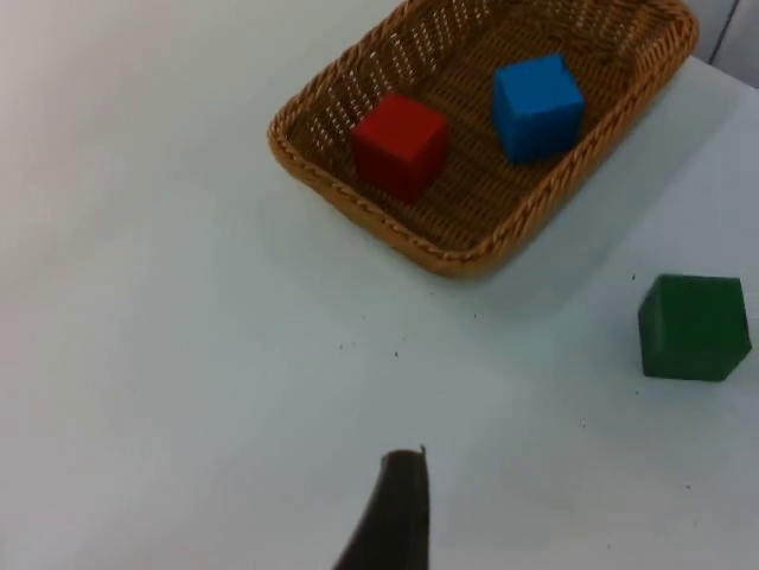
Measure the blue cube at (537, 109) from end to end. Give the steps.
Actual size ≈ 6.9 cm
Opposite edges: (524, 61), (550, 154)
Size in pixels = √((550 - 524)² + (154 - 61)²) = 97 px
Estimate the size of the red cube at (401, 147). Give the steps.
Actual size ≈ 7.2 cm
Opposite edges: (357, 125), (442, 167)
Size in pixels = √((442 - 357)² + (167 - 125)²) = 95 px
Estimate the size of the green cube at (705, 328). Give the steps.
Actual size ≈ 6.4 cm
Opposite edges: (640, 325), (747, 331)
Size in pixels = √((747 - 640)² + (331 - 325)²) = 107 px
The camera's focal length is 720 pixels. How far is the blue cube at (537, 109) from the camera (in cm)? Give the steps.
Distance from the camera = focal length · actual size / size in pixels = 720 · 6.9 / 97 = 51.2 cm
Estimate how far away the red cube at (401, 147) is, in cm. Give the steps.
Distance from the camera = focal length · actual size / size in pixels = 720 · 7.2 / 95 = 54.6 cm
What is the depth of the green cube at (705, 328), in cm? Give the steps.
Distance from the camera = focal length · actual size / size in pixels = 720 · 6.4 / 107 = 43.1 cm
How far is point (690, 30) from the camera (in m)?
0.524
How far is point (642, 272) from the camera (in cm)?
50.7
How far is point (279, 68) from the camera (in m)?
0.626
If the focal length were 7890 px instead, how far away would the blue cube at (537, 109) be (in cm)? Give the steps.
Distance from the camera = focal length · actual size / size in pixels = 7890 · 6.9 / 97 = 561.2 cm
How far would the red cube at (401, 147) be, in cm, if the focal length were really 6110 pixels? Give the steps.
Distance from the camera = focal length · actual size / size in pixels = 6110 · 7.2 / 95 = 463.1 cm
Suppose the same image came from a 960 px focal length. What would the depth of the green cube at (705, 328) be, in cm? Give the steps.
Distance from the camera = focal length · actual size / size in pixels = 960 · 6.4 / 107 = 57.4 cm
